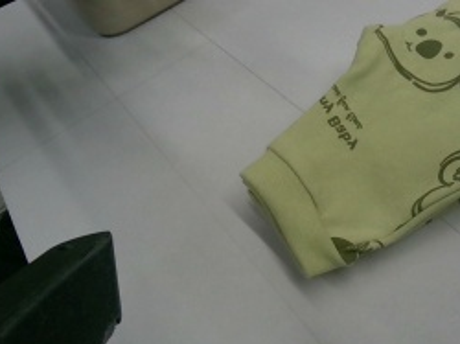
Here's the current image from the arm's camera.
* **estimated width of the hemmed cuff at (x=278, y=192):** 2.2 centimetres.
